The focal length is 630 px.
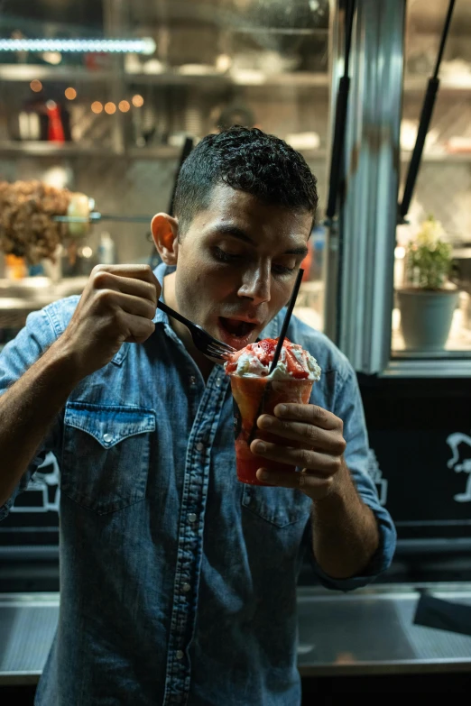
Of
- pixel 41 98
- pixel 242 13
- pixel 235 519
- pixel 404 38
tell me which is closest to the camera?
pixel 235 519

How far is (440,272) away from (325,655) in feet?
4.97

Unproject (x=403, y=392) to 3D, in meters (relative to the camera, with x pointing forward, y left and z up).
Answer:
(2.47, -0.66, -0.16)

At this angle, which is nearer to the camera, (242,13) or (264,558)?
(264,558)

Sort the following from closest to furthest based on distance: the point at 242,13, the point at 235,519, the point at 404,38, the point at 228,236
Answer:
the point at 228,236 < the point at 235,519 < the point at 404,38 < the point at 242,13

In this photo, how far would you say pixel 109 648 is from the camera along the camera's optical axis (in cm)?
137

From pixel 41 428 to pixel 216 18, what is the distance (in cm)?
388

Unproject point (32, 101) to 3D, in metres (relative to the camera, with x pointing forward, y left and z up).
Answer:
(4.63, 1.48, 1.85)

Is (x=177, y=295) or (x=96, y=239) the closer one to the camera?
(x=177, y=295)

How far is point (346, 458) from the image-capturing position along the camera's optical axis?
4.87 ft

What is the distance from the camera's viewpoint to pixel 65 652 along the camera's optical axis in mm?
1396

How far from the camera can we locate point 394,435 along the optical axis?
252cm

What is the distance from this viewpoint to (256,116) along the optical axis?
456 cm

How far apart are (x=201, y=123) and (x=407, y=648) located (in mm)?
3743

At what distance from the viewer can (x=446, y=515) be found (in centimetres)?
259

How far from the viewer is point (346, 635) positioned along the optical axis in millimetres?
2248

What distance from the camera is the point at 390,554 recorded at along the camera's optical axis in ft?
4.72

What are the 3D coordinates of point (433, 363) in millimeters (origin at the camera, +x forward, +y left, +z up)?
(2479, -777, -42)

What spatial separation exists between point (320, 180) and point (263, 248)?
131 inches

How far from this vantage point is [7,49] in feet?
13.7

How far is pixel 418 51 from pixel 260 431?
117 inches

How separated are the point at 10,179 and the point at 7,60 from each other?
2.70 ft
